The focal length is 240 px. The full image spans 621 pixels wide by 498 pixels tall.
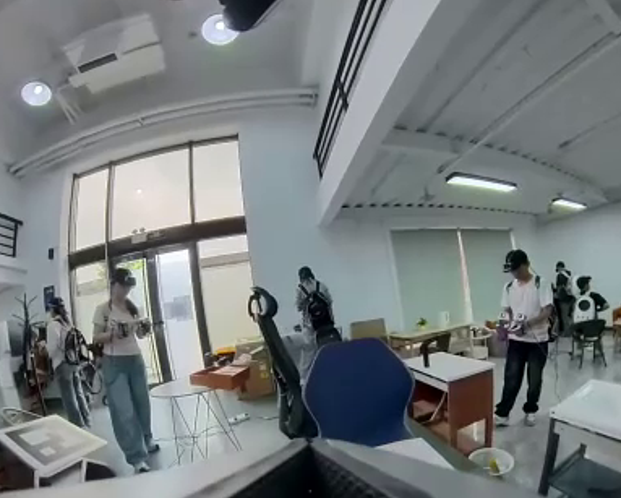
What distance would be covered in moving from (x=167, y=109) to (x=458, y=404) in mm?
5237

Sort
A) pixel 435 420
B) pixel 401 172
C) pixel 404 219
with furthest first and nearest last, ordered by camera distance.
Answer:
1. pixel 404 219
2. pixel 401 172
3. pixel 435 420

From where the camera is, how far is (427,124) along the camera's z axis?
219.9 centimetres

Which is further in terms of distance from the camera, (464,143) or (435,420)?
(464,143)

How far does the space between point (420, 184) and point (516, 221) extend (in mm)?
2999

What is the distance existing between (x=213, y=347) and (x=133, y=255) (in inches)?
81.15

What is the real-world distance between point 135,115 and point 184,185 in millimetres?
1477

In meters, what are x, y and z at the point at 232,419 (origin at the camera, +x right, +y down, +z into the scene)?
(-0.806, 1.651, 1.976)

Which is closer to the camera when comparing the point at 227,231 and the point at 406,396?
the point at 406,396

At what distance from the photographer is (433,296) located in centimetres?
397.4

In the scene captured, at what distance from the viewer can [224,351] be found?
3.21 metres

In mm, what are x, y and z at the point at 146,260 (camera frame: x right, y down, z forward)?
(-2690, 65, 3660)

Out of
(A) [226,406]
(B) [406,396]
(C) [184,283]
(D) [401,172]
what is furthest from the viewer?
(C) [184,283]

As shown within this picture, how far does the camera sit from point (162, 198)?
396.2 centimetres

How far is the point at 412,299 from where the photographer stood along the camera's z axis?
388.3cm

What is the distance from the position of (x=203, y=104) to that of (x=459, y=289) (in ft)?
18.02

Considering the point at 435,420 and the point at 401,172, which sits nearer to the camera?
the point at 435,420

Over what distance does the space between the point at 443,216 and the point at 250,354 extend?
4.07 meters

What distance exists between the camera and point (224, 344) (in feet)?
11.50

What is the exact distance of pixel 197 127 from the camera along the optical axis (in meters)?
4.04

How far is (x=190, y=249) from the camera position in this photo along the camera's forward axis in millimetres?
3793

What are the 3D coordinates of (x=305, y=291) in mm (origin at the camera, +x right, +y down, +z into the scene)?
(-55, 462, 2683)

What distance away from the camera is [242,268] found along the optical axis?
12.656ft
